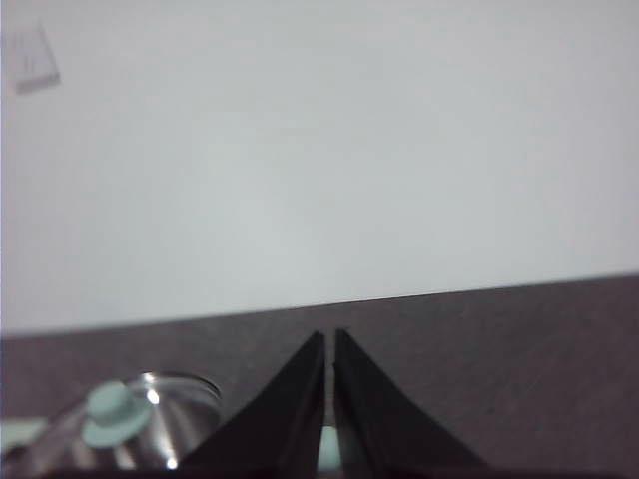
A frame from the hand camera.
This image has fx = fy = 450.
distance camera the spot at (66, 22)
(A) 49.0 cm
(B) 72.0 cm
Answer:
(B)
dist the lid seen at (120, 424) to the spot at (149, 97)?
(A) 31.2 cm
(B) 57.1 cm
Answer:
(B)
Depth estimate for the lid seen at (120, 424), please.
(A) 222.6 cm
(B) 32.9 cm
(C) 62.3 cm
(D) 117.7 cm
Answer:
(B)
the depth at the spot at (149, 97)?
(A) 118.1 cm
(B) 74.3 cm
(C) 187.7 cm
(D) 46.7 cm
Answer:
(B)
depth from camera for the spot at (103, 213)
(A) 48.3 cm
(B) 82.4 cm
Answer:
(B)
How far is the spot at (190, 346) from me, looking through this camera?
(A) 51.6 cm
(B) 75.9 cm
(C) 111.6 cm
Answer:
(B)
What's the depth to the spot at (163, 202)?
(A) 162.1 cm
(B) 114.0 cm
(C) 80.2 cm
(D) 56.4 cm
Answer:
(C)
